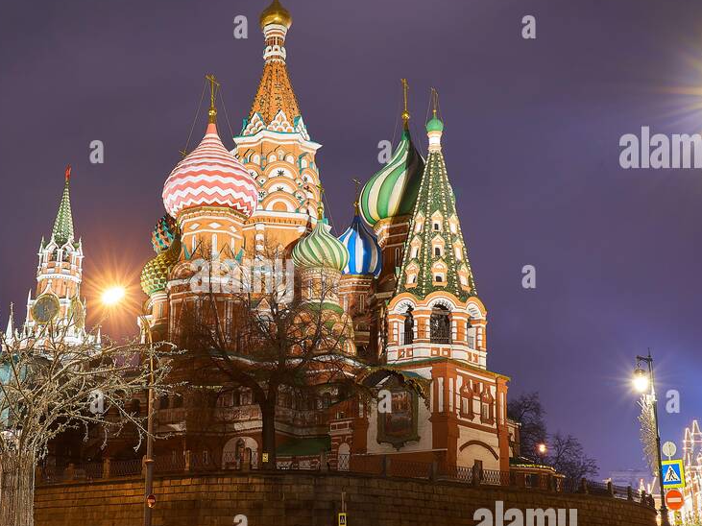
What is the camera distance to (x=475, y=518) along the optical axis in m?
40.2

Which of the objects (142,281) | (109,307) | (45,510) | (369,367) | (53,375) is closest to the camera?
(53,375)

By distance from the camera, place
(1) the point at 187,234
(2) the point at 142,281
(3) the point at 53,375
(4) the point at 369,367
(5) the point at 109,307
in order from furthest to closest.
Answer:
(2) the point at 142,281, (1) the point at 187,234, (4) the point at 369,367, (5) the point at 109,307, (3) the point at 53,375

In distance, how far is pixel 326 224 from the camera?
6263cm

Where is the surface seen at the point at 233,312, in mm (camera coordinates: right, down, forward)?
(-6214, 2618, 46361)

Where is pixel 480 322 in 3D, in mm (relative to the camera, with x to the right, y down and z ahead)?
(7436, 3470, 52265)

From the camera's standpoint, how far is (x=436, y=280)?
51506mm

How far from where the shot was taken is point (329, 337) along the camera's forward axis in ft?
157

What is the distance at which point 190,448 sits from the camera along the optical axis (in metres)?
42.8

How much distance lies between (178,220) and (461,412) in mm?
22081

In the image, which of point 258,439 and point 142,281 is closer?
point 258,439

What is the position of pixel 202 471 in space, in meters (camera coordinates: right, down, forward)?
(-5.95, 8.39, 34.54)

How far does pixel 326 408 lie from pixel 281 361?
487 inches

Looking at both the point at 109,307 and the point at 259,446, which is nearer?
the point at 109,307

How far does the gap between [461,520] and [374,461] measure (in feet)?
15.1

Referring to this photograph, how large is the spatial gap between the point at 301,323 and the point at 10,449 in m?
28.3

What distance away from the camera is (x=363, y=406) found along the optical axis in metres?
48.1

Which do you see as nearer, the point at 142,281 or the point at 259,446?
the point at 259,446

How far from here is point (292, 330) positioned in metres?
42.2

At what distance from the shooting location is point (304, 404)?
157 feet

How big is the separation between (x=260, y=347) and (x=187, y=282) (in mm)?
13705

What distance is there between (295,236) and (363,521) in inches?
1167

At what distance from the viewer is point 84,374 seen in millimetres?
14022
